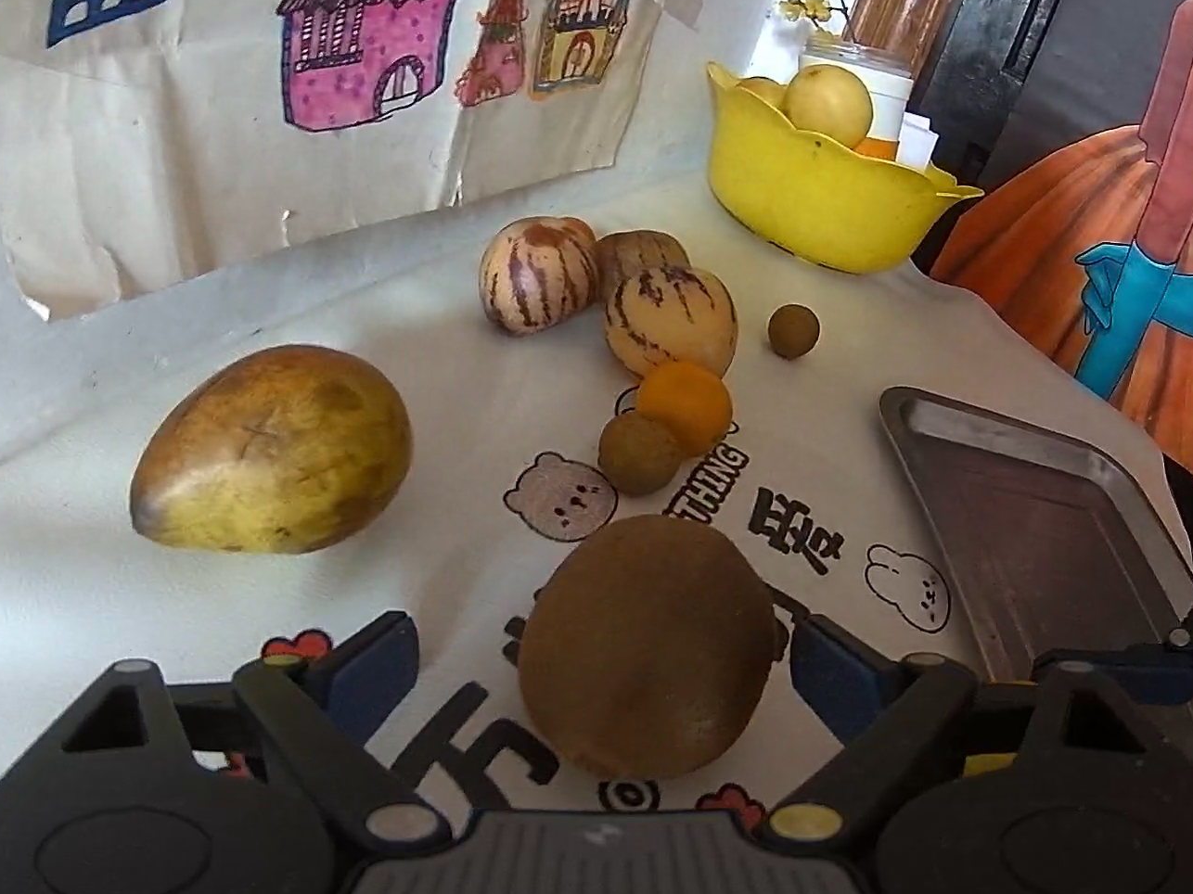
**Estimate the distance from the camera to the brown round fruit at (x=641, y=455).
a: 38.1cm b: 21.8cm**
b

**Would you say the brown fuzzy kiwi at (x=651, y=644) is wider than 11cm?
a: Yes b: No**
b

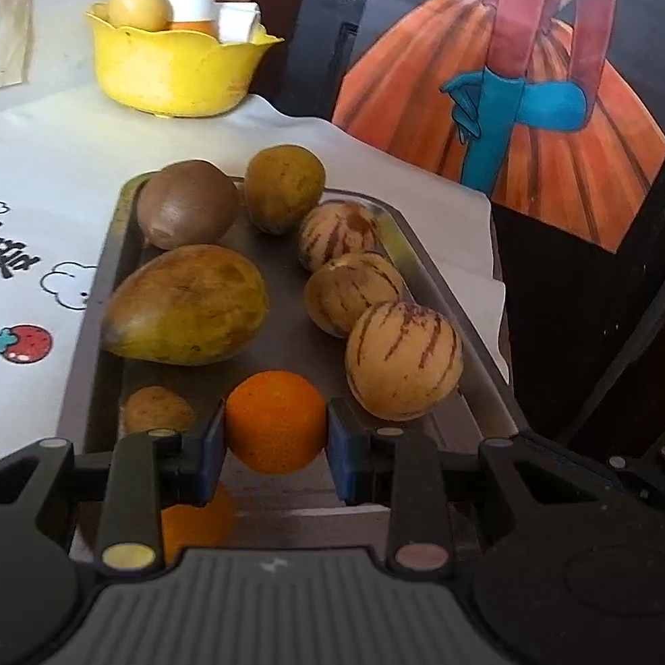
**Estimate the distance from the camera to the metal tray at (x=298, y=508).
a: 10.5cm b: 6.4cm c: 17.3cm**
c

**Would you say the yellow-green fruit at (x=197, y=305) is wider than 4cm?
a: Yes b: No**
a

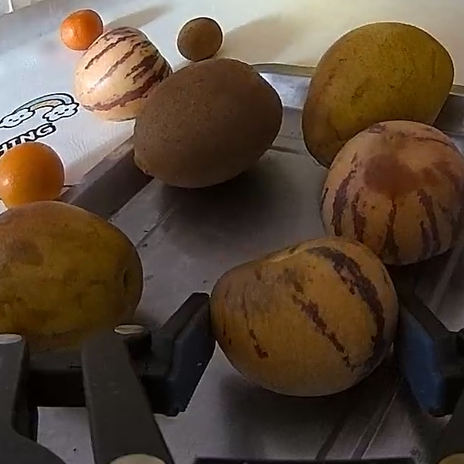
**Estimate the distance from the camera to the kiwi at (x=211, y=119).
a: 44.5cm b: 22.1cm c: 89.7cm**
b

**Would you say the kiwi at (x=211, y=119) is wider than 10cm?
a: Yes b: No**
b

